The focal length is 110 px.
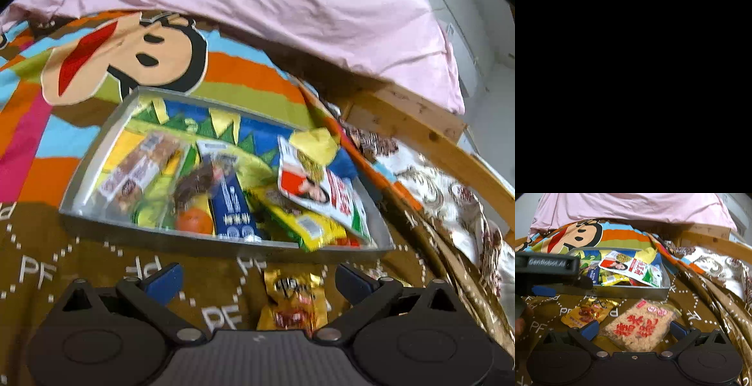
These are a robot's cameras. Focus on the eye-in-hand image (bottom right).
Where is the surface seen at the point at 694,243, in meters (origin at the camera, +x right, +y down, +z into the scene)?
(0.326, -0.286, 0.495)

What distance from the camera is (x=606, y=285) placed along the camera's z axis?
21.3 centimetres

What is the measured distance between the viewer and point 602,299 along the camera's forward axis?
212mm

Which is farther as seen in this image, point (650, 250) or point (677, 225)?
point (677, 225)

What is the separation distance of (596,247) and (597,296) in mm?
265

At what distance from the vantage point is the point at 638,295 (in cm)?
23.1

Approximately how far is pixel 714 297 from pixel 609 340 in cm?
20.1

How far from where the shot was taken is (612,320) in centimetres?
17.7

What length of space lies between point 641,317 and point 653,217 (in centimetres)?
62.0

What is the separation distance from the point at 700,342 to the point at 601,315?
0.15m

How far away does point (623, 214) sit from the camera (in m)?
0.52

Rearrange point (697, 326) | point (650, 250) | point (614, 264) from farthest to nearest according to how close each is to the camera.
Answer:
point (650, 250)
point (614, 264)
point (697, 326)

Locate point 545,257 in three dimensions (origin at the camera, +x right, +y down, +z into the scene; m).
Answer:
(-0.073, -0.031, 0.065)

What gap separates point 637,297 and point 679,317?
99 mm

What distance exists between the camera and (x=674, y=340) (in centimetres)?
13.4

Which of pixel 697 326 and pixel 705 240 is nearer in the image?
pixel 697 326

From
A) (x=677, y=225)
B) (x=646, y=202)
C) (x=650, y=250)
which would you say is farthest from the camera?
(x=677, y=225)

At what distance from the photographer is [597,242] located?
0.45m

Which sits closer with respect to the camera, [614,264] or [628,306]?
[628,306]

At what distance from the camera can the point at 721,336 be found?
6.7 centimetres

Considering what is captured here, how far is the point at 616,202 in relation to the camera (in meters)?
0.50

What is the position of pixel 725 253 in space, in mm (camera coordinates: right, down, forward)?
(358, -163, 305)

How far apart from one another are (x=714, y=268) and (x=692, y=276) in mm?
157
